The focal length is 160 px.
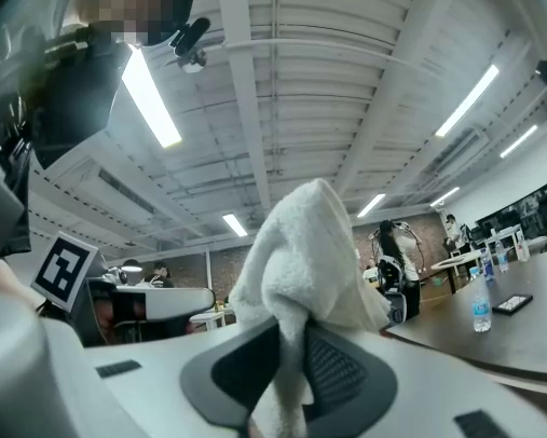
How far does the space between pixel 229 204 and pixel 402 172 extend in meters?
4.012

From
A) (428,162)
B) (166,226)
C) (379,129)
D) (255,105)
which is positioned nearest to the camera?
(255,105)

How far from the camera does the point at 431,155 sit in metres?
2.198

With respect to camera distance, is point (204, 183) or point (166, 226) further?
point (166, 226)

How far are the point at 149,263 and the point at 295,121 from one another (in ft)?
17.609

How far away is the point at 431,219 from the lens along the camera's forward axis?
4.166m

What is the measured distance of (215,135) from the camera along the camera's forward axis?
6.389 feet

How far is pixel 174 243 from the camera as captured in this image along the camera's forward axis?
454.7 centimetres

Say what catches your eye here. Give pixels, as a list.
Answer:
- white cloth (299, 251)

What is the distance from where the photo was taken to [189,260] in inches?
171.66

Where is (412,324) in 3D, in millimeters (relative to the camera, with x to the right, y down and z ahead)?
(654, 496, 515)

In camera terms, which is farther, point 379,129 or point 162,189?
point 162,189

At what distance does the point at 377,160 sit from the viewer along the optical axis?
8.967 ft

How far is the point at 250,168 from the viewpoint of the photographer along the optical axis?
8.690 feet

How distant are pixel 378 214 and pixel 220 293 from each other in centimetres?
508.8

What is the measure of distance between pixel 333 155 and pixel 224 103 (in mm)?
1856

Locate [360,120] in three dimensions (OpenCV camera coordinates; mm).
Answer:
(1172, -1410, 1915)

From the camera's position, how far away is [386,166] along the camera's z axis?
2945 mm
